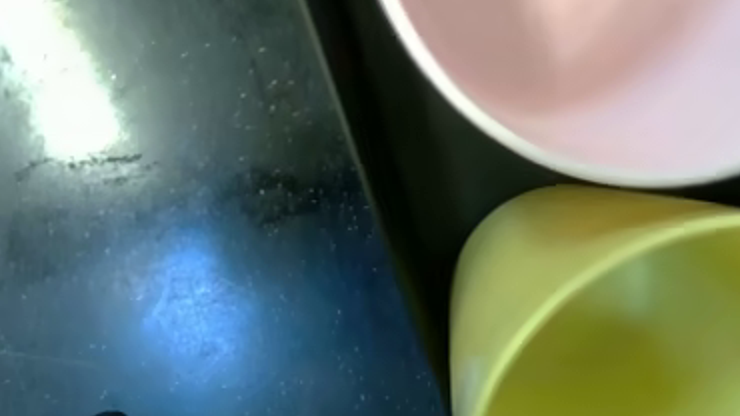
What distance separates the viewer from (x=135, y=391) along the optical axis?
0.175m

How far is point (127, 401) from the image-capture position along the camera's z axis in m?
0.176

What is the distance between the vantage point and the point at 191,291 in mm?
172

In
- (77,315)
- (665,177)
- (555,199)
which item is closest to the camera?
(665,177)

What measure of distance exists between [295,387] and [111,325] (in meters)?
0.051

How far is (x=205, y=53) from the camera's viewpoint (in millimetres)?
163

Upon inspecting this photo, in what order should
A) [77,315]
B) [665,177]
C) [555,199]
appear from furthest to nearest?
[77,315]
[555,199]
[665,177]

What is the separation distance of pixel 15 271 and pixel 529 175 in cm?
13.3

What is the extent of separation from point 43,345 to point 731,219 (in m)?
0.163

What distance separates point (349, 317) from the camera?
176 millimetres

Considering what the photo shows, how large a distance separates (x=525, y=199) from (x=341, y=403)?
0.252 feet

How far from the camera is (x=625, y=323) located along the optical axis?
0.159 m

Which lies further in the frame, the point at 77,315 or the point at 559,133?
the point at 77,315

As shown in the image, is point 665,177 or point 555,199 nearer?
point 665,177

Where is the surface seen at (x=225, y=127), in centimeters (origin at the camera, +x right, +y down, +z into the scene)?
(-3.5, -2.0, 16.6)

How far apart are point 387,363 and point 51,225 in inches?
3.68

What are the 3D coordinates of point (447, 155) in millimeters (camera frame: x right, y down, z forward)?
(20, -13, 166)

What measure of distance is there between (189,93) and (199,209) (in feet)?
0.094

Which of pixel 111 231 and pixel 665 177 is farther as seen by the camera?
pixel 111 231

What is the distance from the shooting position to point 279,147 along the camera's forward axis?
0.167 meters

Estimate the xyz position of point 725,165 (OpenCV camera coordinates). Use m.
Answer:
(0.045, -0.005, 0.079)

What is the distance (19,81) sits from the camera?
6.33 inches

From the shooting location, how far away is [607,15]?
0.155m
